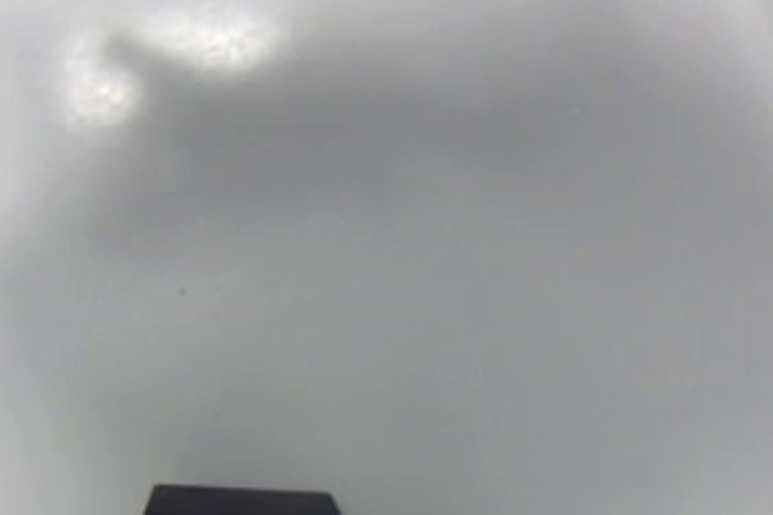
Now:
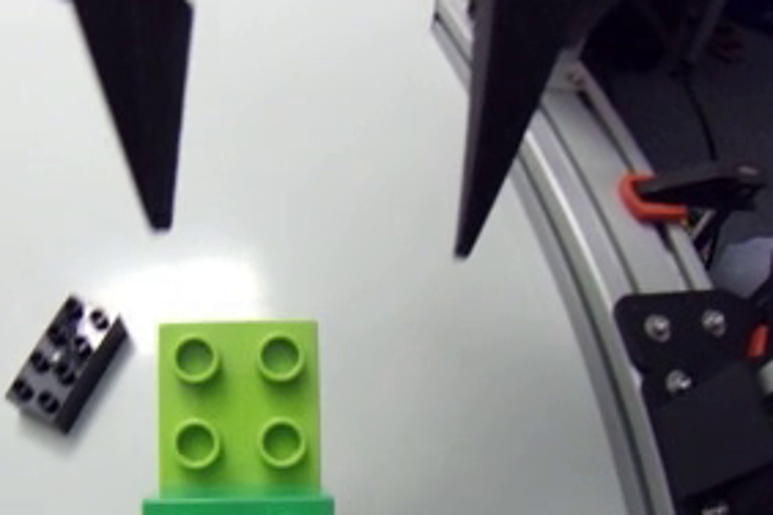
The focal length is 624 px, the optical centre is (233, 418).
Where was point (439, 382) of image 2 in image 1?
[736, 297]
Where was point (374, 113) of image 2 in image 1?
out of view
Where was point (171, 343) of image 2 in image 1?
moved
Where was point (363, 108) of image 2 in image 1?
out of view
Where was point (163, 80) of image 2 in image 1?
out of view
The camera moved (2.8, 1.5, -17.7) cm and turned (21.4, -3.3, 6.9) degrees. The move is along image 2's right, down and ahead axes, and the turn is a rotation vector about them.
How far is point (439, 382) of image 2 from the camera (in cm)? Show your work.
Match in image 1: (736, 297)
Lens distortion: too large to triangulate
Estimated depth ≈ 28.8 cm
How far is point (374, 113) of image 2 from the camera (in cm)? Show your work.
Match in image 1: out of view, so can't triangulate
Estimated depth ≈ 35.6 cm
